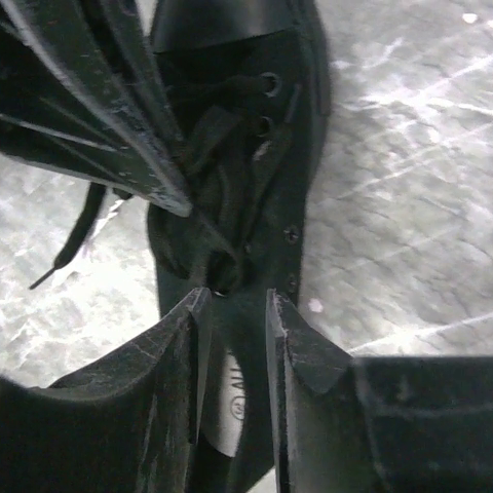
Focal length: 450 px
[request] Is the black shoe at (242, 64) less than 65 millimeters from the gripper's fingertips? (Y/N)
[reply] N.
